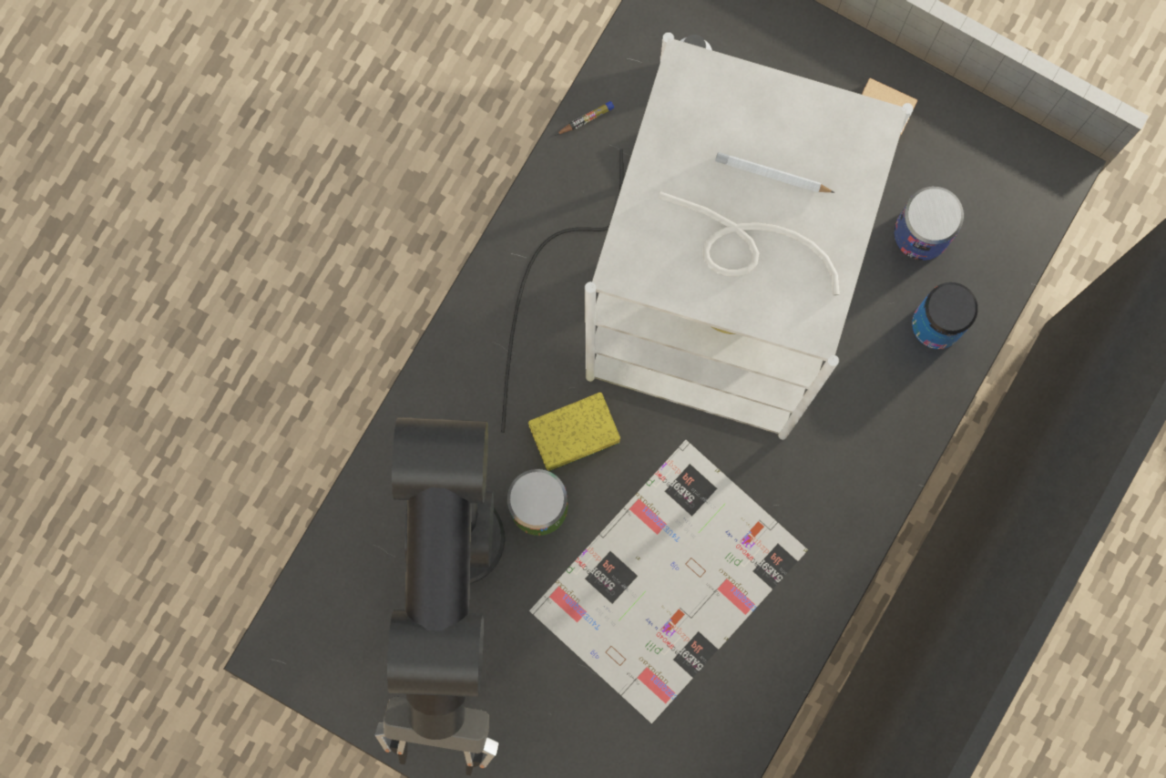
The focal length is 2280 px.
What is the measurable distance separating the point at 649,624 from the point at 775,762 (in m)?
1.00

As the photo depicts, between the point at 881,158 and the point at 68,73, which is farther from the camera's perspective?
the point at 68,73

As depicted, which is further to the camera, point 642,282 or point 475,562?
point 475,562

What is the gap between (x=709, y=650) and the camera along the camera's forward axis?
2.90 meters

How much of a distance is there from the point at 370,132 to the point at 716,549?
1354mm

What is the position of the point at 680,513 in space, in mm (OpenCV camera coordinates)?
(125, 159, 2925)

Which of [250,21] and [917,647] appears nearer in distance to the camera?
[917,647]

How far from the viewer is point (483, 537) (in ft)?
8.88

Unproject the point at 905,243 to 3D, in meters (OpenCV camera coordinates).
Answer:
(0.414, -0.186, 2.928)

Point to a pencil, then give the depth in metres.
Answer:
[772, 173], 2.350 metres

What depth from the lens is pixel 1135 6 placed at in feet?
13.13

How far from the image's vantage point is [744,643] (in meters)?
2.90

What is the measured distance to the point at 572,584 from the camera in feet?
9.55

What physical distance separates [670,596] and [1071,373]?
2.218 ft

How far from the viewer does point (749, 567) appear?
2.92 meters

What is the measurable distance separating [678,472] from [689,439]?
45 millimetres

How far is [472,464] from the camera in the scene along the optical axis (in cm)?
249.7

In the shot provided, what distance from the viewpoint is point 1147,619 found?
384.9 centimetres
